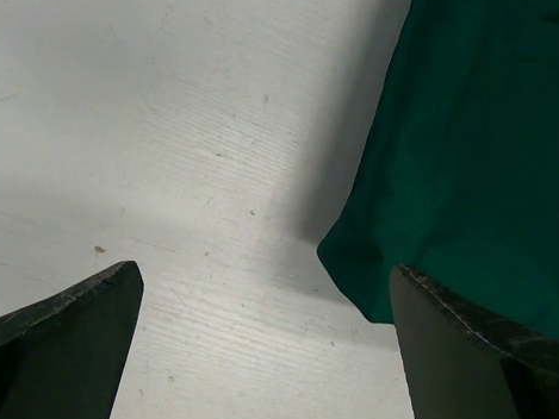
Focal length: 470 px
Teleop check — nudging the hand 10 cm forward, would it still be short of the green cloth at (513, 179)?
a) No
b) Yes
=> b
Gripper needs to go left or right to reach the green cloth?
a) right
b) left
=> a
